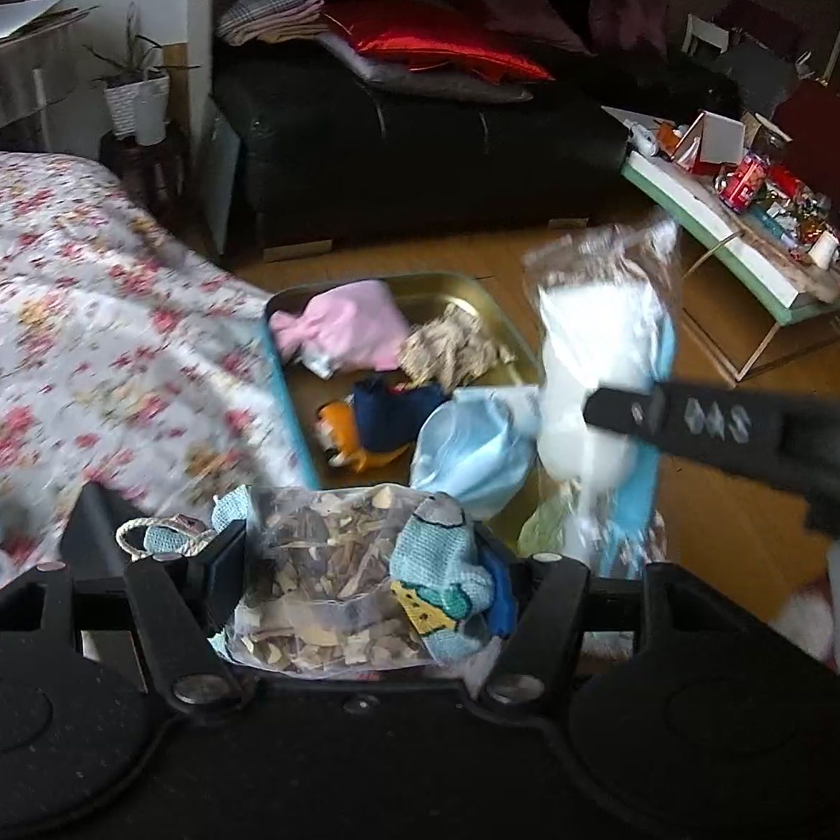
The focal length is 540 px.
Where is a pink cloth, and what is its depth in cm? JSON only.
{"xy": [346, 323], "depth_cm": 38.2}
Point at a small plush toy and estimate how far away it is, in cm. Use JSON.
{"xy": [377, 421], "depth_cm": 32.6}
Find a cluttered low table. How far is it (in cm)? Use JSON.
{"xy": [748, 221], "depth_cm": 93.1}
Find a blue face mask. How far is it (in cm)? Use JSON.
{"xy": [474, 442], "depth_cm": 30.9}
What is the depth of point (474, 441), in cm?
30.9
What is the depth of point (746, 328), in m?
1.135
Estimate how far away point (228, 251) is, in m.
1.036
